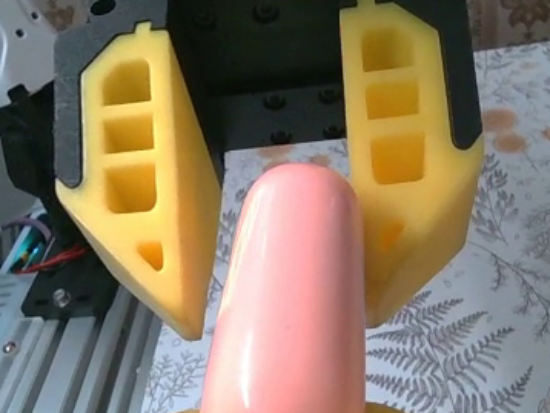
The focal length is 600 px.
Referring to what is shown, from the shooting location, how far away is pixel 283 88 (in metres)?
0.17

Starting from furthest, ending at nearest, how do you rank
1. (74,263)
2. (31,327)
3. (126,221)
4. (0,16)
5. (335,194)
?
1. (74,263)
2. (31,327)
3. (0,16)
4. (126,221)
5. (335,194)

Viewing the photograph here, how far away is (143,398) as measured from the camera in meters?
0.38

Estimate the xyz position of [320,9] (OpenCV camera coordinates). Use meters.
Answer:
(0.011, -0.049, 0.150)

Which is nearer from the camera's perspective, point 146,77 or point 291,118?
point 146,77

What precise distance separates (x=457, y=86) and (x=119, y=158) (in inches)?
2.72

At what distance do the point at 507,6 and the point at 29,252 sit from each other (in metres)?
0.59

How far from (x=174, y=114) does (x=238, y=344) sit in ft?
0.20

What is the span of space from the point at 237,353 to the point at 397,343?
12.47 inches

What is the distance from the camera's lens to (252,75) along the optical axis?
16.5 cm

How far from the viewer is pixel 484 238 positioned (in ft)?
1.42

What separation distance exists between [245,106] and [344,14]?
0.167 ft

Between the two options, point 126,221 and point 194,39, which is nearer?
point 126,221

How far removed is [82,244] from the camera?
49.1 centimetres

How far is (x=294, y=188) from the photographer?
95 millimetres

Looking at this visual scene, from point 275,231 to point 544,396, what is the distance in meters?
0.30

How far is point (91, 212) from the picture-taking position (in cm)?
12.0

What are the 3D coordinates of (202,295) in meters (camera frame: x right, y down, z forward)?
(-0.014, 0.017, 0.117)

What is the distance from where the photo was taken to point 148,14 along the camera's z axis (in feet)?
0.44

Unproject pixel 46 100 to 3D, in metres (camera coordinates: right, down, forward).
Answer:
(-0.161, -0.075, 0.423)

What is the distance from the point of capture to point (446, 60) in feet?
0.40

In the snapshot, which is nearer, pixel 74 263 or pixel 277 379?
pixel 277 379

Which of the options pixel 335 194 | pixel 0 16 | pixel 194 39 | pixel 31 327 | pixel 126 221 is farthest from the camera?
pixel 31 327
